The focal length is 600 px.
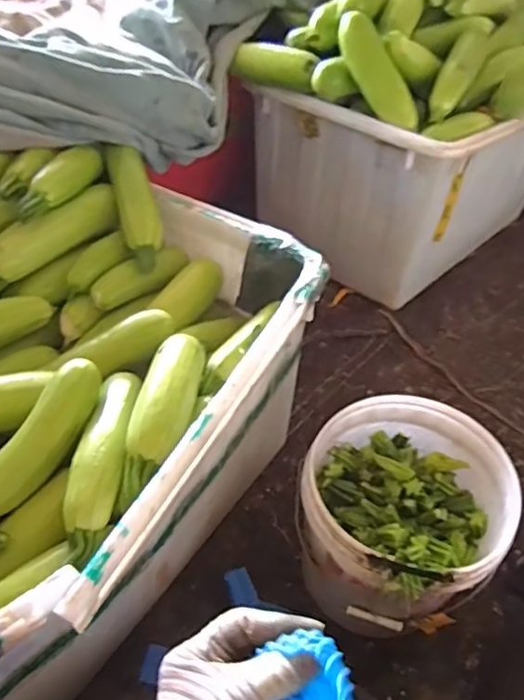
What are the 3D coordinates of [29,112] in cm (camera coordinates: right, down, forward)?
(-30.9, -30.6, 86.0)

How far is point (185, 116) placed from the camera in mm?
969

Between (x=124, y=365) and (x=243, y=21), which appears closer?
(x=124, y=365)

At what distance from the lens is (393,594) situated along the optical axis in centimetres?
68.7

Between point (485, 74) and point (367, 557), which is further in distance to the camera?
point (485, 74)

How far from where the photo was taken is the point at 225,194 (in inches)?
58.22

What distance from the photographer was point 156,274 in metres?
0.845

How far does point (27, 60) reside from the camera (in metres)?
0.877

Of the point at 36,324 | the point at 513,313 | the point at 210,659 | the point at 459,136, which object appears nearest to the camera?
the point at 210,659

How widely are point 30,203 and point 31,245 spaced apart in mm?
52

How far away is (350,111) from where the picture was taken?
3.670 feet

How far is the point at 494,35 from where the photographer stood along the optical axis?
1.203 metres

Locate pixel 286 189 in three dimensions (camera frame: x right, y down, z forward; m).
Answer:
(0.051, -0.319, 1.304)

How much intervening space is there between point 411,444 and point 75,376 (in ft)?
1.466

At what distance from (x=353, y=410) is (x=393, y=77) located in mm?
613

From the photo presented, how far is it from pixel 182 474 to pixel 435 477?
0.390 meters

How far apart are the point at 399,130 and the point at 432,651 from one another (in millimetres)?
840

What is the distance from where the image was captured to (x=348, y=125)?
1.133 m

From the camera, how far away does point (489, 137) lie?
3.597 ft

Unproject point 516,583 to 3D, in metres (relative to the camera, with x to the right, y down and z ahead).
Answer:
(0.373, 0.344, 0.836)

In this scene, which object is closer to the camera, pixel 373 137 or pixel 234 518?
pixel 234 518

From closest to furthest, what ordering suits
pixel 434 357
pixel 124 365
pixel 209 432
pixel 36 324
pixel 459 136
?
pixel 209 432 < pixel 124 365 < pixel 36 324 < pixel 459 136 < pixel 434 357

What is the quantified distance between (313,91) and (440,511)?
761mm
